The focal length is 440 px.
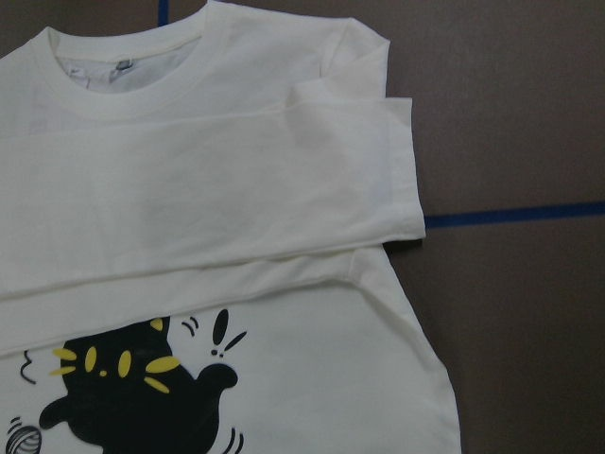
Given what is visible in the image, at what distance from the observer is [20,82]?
1.377ft

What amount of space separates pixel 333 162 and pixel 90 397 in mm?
266

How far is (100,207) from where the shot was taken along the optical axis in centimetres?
37.4

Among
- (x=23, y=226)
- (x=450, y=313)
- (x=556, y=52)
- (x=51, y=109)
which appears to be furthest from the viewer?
(x=51, y=109)

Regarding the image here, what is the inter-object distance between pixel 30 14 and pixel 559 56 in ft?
1.616

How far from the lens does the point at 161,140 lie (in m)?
0.380

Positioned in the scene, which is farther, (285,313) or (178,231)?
(178,231)

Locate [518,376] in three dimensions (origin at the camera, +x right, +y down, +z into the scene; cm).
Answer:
(14.6, 10.3, 29.6)

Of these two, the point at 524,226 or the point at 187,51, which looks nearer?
the point at 524,226

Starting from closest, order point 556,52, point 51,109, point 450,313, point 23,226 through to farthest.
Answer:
point 450,313 → point 556,52 → point 23,226 → point 51,109

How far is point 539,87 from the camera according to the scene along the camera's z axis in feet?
1.108

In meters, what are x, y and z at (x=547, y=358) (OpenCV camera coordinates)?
(0.165, 0.090, 0.295)

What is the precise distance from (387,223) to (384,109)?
0.319 ft

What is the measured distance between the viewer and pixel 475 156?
13.16 inches

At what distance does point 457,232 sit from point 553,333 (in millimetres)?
93

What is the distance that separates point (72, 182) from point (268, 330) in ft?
0.721

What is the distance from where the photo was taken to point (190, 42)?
0.399 m

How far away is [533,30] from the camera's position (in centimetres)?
34.8

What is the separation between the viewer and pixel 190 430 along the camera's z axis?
322mm

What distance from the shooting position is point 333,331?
0.322 m

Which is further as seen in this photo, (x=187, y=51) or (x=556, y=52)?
(x=187, y=51)

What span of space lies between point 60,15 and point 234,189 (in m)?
0.269

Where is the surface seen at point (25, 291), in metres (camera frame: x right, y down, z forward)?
(-0.233, 0.056, 0.366)
